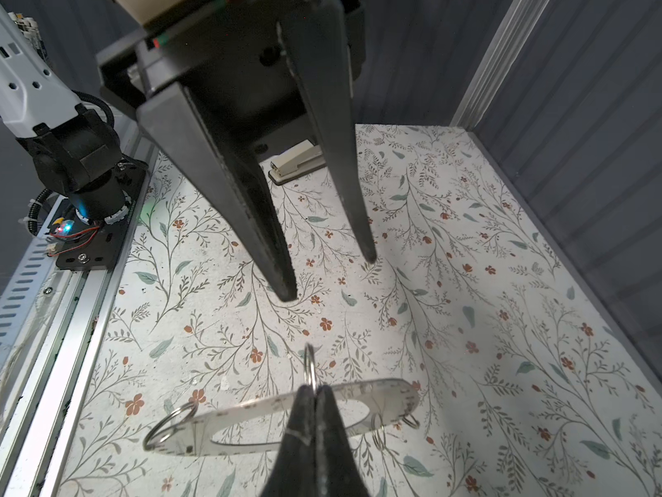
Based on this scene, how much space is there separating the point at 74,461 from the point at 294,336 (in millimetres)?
239

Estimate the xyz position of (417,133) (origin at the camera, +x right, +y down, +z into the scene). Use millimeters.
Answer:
(207, -261, 683)

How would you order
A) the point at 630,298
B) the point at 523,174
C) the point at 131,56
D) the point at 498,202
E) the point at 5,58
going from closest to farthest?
the point at 131,56, the point at 5,58, the point at 630,298, the point at 498,202, the point at 523,174

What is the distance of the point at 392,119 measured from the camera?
0.73 metres

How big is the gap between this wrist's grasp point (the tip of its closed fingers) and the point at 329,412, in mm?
18

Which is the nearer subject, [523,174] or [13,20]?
[13,20]

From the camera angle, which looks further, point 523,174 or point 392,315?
point 523,174

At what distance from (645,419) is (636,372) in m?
0.06

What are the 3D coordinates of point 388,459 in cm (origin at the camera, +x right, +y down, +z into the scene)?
(6.0, 20.9, 30.4)

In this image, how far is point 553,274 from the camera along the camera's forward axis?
0.49 metres

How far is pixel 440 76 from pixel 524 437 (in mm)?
676

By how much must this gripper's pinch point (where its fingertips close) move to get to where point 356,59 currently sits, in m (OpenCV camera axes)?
(0.018, -0.132, 0.036)

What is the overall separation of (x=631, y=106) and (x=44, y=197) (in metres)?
0.91

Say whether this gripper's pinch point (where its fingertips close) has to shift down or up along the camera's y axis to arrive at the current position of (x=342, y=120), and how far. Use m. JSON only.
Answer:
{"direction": "up", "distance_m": 0.088}

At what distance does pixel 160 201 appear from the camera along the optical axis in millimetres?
446

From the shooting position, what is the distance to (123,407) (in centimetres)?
28.8

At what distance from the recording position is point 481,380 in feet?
1.21

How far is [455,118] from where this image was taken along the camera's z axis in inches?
29.97

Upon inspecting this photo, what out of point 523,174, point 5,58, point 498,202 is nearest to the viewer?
point 5,58

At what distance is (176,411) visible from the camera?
0.29 metres

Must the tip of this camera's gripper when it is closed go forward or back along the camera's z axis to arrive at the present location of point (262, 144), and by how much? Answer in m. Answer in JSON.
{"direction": "forward", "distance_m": 0.045}

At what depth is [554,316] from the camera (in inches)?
17.41

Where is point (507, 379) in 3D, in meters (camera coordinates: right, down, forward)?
(0.227, 0.157, 0.376)

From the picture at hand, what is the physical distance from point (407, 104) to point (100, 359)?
761 millimetres

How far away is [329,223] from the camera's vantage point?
47.7 centimetres

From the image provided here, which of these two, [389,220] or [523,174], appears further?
[523,174]
